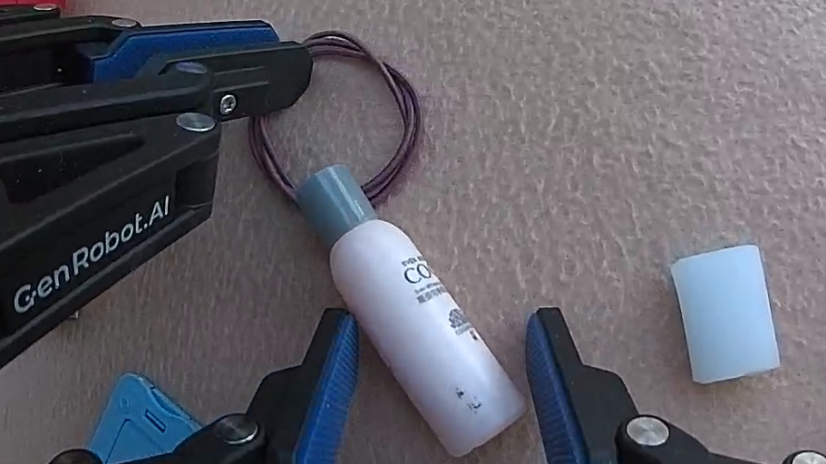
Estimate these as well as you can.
**Width of the pink bottle please. (Unit: centimeters) Round it.**
2 centimeters

